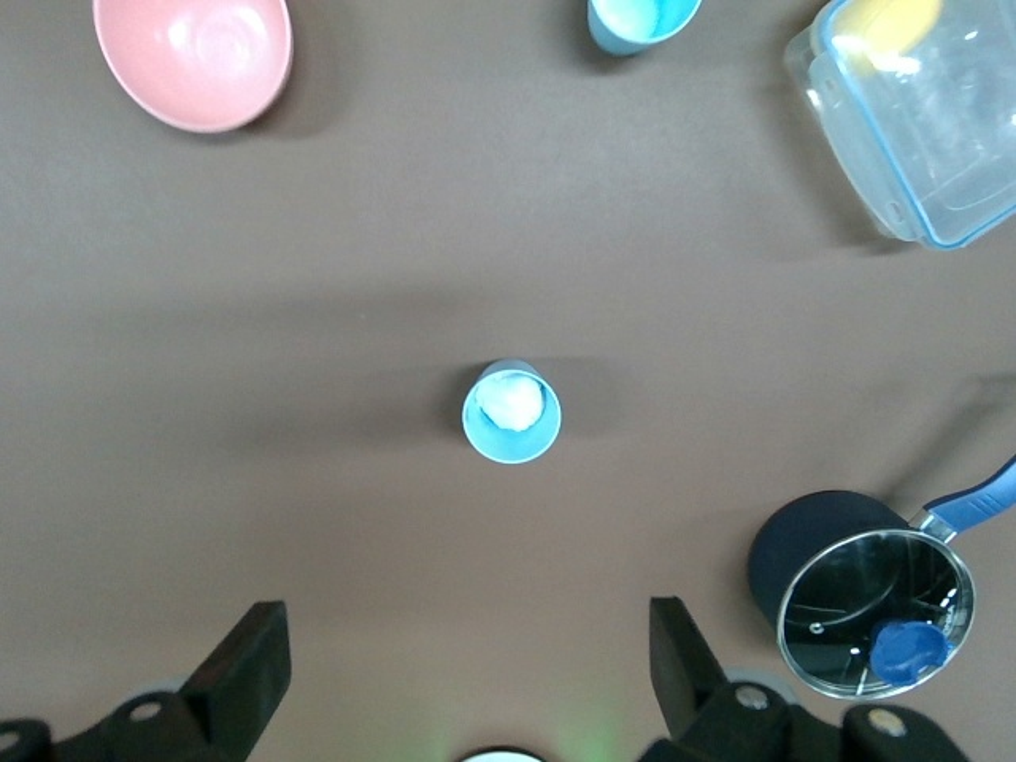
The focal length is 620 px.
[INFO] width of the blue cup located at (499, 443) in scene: 8 cm
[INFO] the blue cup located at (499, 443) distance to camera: 53 cm
